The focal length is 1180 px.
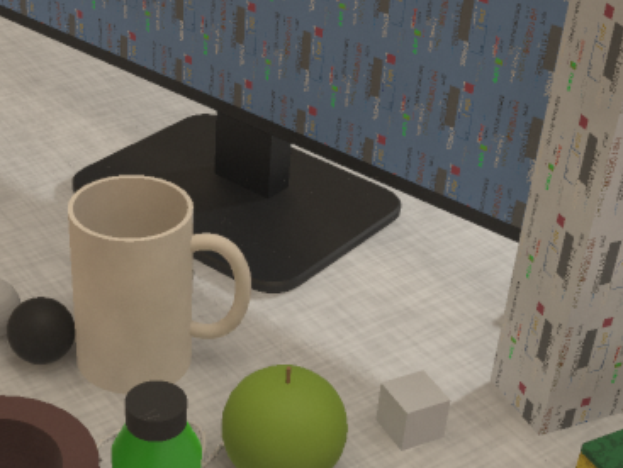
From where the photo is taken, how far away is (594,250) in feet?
2.11

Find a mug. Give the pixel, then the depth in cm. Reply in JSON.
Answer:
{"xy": [140, 280], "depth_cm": 67.5}

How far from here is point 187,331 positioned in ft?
2.38

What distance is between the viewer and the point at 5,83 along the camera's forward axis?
1062 millimetres

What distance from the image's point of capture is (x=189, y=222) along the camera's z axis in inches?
26.95

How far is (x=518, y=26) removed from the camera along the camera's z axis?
27.58 inches

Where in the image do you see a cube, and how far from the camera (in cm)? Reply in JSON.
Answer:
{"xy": [413, 409], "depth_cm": 68.3}

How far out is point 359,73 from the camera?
78.9 cm

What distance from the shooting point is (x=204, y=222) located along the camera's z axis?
2.863 ft

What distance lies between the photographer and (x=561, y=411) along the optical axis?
0.71 meters
